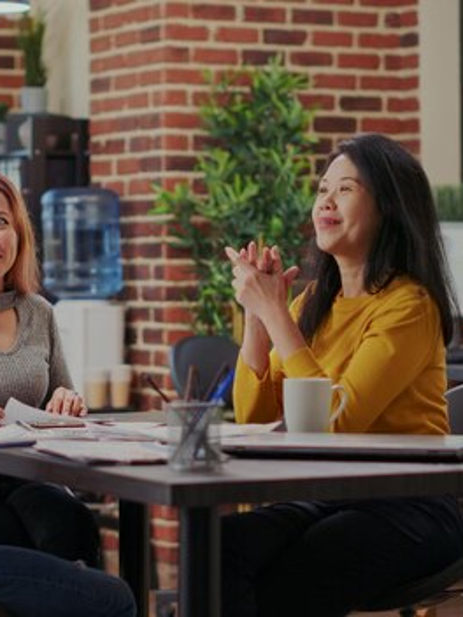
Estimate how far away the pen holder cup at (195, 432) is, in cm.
249.8
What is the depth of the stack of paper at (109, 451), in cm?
266.8
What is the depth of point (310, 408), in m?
2.945
